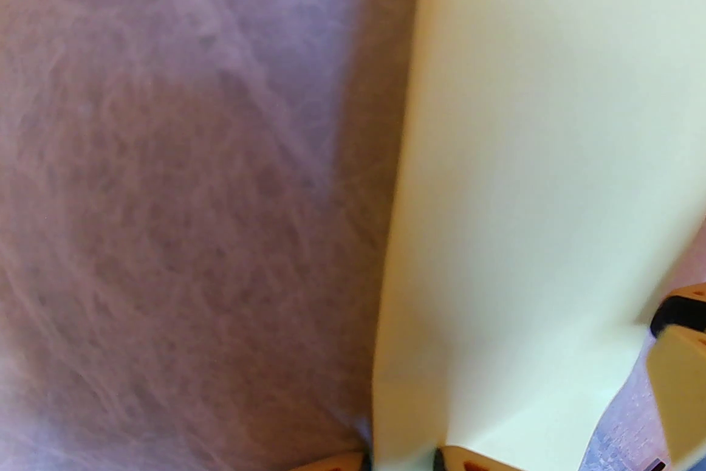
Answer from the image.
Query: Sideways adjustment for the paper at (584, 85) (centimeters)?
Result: About 4.7 cm to the right.
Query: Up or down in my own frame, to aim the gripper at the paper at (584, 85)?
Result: The gripper should go up.
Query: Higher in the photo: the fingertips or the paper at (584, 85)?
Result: The paper at (584, 85) is higher in the photo.
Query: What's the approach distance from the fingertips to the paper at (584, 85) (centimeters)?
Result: The paper at (584, 85): 1.7 cm.
